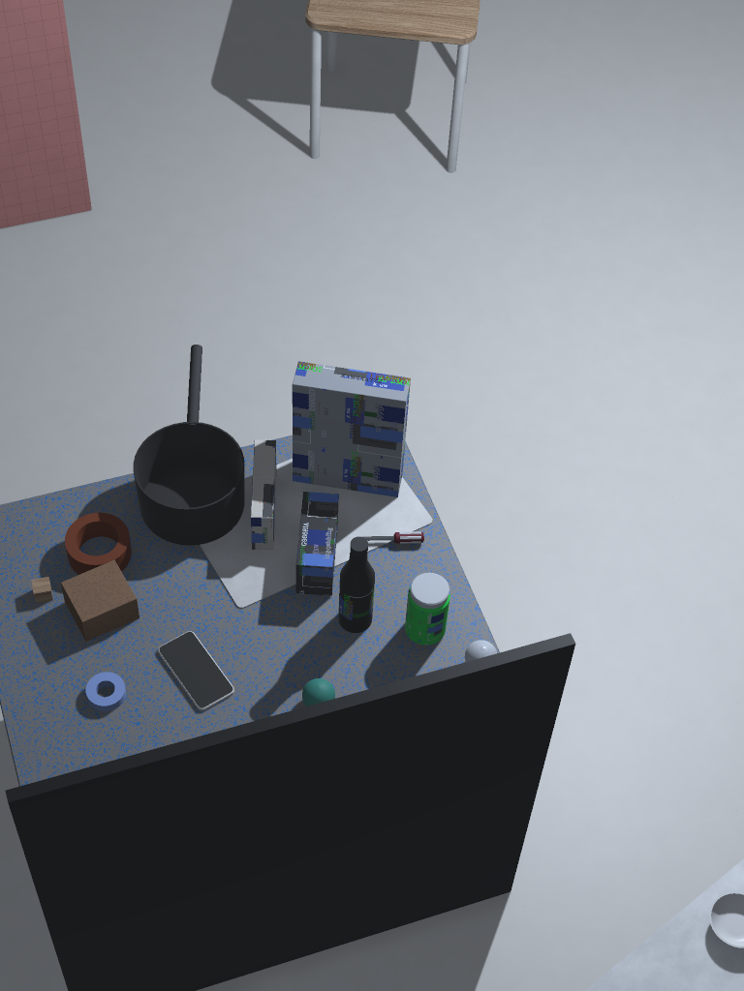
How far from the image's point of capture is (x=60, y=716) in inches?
107.78

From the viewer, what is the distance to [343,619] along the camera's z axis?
2.840 metres

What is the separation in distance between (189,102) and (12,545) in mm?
2067

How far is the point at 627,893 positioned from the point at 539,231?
1874 millimetres

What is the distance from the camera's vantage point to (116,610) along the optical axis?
9.196ft

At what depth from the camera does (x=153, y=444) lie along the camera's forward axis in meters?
2.978

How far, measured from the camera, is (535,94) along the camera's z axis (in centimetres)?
469.0

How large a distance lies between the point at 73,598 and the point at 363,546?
1.720 ft

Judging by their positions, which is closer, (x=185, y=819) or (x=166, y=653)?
(x=185, y=819)

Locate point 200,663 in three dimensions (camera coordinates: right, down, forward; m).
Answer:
(-0.297, 0.290, 2.800)

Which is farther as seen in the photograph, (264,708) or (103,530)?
(103,530)

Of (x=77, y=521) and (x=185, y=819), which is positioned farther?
(x=77, y=521)

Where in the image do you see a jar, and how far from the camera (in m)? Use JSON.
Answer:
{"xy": [427, 609], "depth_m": 2.756}

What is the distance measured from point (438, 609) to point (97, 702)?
1.958 feet

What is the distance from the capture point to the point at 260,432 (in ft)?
12.802

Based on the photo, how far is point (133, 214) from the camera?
4333mm

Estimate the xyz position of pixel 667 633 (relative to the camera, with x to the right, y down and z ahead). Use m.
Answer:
(0.657, 0.306, 3.602)

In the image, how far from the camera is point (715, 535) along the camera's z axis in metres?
3.767
